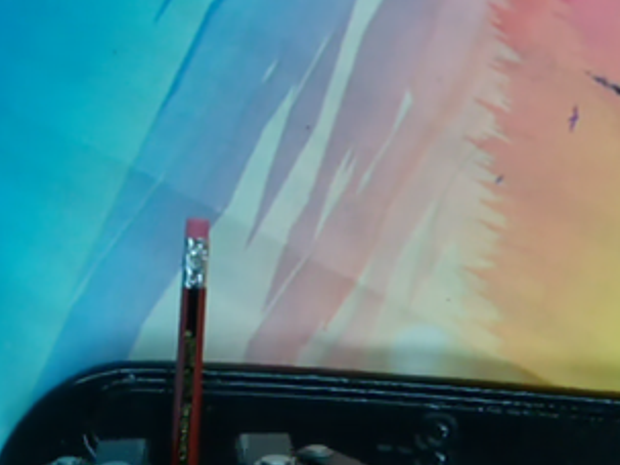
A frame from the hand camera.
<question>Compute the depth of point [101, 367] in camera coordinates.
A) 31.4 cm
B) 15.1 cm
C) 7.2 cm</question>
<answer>A</answer>
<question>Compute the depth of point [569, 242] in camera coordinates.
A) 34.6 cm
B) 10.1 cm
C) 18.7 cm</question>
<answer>A</answer>
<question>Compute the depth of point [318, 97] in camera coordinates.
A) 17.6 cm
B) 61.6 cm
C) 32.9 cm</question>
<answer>C</answer>
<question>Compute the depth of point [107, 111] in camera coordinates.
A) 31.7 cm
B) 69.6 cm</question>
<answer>A</answer>
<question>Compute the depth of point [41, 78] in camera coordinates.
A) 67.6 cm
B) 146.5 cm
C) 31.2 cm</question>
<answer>C</answer>
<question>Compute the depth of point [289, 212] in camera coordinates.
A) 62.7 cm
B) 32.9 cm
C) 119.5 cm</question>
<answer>B</answer>
